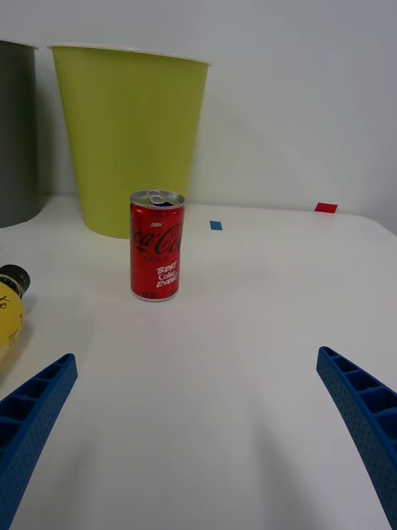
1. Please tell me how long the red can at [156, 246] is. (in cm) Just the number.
11.2
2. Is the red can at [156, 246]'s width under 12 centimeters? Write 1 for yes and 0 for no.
1
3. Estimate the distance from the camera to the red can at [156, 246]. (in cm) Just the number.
30.5
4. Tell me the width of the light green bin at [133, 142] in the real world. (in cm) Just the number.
16.9
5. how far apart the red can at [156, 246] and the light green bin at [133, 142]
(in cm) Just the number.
16.4
